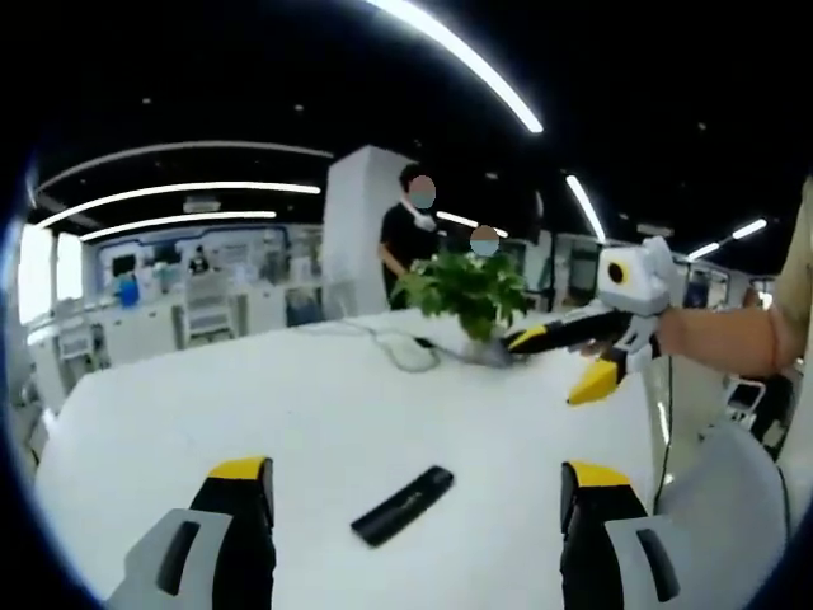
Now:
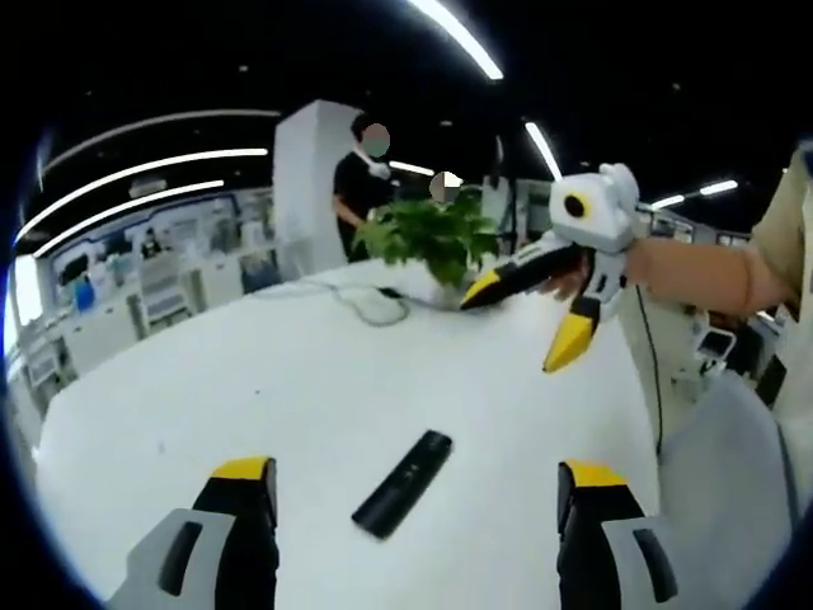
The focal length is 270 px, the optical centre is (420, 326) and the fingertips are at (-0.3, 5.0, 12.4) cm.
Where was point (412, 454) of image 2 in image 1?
[415, 483]
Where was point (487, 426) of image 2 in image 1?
[491, 467]
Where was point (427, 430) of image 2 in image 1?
[433, 465]
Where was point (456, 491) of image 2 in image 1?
[451, 518]
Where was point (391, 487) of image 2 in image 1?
[392, 506]
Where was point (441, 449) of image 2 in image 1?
[443, 482]
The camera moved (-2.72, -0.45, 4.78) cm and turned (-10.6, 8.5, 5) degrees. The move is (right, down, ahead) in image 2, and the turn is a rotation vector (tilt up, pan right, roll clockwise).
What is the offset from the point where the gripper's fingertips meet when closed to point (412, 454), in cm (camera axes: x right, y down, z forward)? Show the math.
Same point in image 1: (415, 483)
Lens distortion: too large to triangulate
Depth ~ 28.6 cm
Right of the camera ~ -0.9 cm
Down from the camera ~ 14.7 cm
Offset = (right, down, depth) - fingertips = (-0.9, 14.7, 28.6) - (-0.3, 5.0, 12.4) = (-0.6, 9.7, 16.2) cm
Would the fingertips close on that exact spot? no
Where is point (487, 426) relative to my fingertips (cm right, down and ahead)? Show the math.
Same point in image 1: (491, 467)
Lens distortion: too large to triangulate
Depth ~ 33.9 cm
Right of the camera ~ 9.0 cm
Down from the camera ~ 13.5 cm
Offset = (right, down, depth) - fingertips = (9.0, 13.5, 33.9) - (-0.3, 5.0, 12.4) = (9.3, 8.5, 21.5) cm
Would the fingertips close on that exact spot? no
